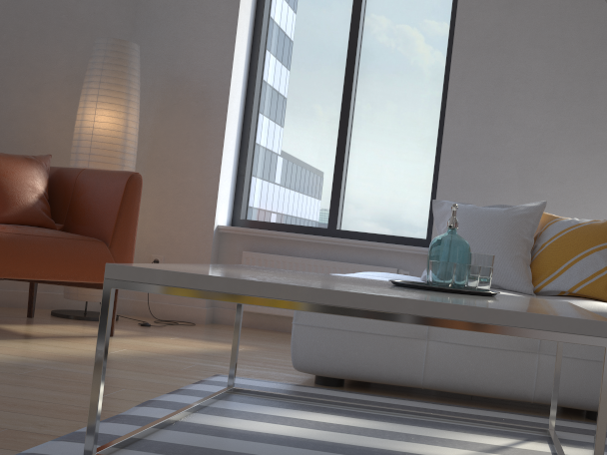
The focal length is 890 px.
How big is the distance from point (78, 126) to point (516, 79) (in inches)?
97.2

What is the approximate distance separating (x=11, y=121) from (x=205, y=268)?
3303 millimetres

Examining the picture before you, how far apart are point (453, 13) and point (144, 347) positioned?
2874 millimetres

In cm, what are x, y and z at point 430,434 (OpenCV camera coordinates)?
(38, 62, 260)

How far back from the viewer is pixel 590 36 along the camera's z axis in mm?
4962

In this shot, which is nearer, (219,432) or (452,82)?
(219,432)

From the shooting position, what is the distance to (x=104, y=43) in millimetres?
4976

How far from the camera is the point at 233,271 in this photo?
88.7 inches

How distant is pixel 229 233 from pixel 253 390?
8.48 feet

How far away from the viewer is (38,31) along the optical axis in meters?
5.22

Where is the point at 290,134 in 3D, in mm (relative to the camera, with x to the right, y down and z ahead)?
(-84, -604, 5777)

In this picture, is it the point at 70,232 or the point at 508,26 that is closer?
the point at 70,232

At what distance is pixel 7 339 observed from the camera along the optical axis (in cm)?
385

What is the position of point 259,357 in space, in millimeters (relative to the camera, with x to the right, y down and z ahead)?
(-201, 596, 4077)

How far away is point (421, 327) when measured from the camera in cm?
326

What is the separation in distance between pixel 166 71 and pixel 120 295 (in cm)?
139

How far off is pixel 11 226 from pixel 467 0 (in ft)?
9.22

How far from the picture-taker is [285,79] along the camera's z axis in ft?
19.0

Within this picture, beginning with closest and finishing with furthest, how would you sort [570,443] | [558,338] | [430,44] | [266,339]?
[558,338]
[570,443]
[266,339]
[430,44]

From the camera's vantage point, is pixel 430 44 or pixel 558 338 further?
pixel 430 44

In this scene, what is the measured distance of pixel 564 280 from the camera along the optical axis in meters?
3.72

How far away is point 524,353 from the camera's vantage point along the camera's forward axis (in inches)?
125

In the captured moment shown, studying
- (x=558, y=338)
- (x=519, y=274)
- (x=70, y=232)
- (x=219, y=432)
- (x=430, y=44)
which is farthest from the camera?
(x=430, y=44)
